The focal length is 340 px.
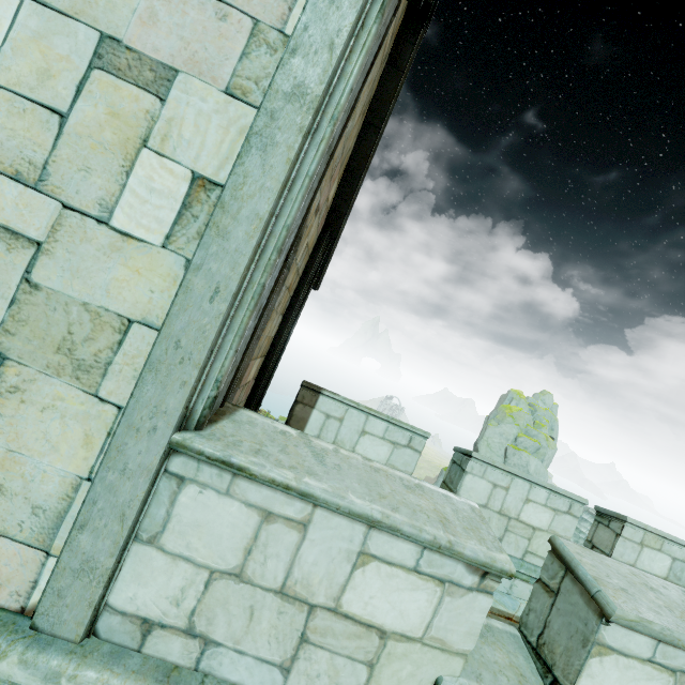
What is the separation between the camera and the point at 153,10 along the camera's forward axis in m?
1.88

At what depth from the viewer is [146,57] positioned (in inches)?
74.0

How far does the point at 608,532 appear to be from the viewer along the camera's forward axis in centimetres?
612

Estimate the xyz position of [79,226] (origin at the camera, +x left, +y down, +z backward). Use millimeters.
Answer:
(1433, -633, -1868)

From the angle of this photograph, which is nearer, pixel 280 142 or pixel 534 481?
pixel 280 142

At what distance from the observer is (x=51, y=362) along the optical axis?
187 cm

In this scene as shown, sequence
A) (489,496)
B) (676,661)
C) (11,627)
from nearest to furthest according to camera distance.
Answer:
(11,627) → (676,661) → (489,496)

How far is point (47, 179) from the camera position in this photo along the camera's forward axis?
6.07ft

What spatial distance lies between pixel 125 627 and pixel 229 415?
126 cm

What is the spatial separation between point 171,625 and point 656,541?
7797 millimetres

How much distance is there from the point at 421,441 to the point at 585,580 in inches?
127

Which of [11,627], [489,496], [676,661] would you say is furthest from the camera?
[489,496]

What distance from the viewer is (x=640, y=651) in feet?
7.17

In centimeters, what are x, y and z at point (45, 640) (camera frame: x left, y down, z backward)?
(157, 157, -181)

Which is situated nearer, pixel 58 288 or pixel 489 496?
pixel 58 288

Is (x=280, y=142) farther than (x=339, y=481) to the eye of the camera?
No

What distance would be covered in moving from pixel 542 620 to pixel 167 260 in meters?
3.59

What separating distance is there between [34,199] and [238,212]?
1.09 meters

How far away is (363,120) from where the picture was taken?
20.9 feet

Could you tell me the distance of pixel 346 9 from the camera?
191 cm

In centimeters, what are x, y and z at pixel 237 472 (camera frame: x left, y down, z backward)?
(59, 73, -193)

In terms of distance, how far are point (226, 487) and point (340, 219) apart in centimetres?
630

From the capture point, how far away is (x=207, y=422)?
6.71 ft
